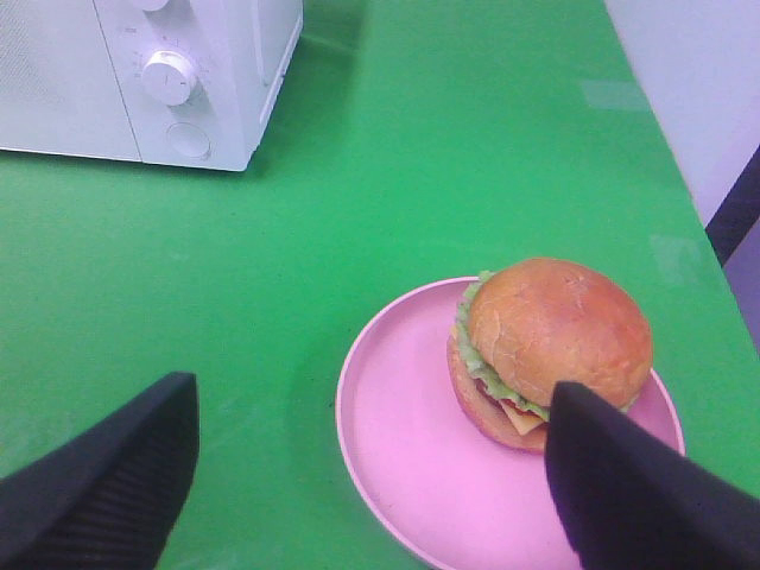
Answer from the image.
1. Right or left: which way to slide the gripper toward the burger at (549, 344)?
right
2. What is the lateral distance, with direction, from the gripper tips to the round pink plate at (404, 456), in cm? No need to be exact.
Approximately 2 centimeters right.
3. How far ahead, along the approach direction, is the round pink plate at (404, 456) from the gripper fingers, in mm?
About 198 millimeters, forward only.
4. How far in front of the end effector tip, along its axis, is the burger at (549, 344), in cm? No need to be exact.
Looks like 17 centimeters.
